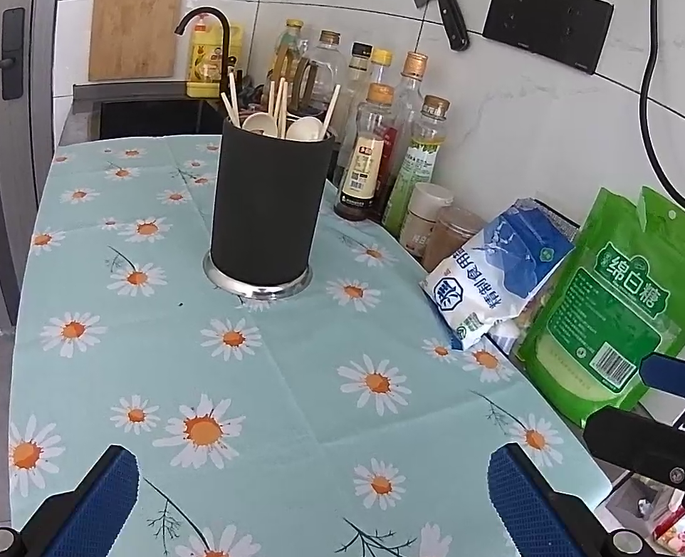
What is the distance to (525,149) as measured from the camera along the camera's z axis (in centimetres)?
48.4

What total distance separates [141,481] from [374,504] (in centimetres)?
16.1

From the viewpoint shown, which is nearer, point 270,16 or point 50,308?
point 50,308

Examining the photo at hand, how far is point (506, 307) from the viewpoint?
452 millimetres

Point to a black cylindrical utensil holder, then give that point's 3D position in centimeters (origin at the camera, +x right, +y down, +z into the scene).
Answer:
(270,208), at (-6.6, -6.5, 39.9)

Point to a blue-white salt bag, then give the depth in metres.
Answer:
(493, 279), 0.467 metres

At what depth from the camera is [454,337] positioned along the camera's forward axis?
1.503 ft

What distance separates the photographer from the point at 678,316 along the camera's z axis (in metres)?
0.312

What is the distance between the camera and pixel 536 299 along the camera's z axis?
0.441m

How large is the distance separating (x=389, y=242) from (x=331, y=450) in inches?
13.85

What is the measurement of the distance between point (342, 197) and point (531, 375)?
36.0 cm

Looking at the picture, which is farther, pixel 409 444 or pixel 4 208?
pixel 4 208

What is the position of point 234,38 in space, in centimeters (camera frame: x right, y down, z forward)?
(-30.5, -72.0, 114.2)

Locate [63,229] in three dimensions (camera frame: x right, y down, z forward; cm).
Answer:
(-34.7, -7.0, 47.0)

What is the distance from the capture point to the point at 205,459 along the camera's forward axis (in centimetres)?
27.5

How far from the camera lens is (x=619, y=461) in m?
0.116

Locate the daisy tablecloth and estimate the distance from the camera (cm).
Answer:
[272,393], 34.0 cm

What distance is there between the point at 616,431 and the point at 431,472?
21.3 centimetres

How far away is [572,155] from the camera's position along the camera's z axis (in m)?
0.429

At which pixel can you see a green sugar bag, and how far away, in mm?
[624,308], 354 mm

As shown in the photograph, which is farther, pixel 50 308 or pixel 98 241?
pixel 98 241
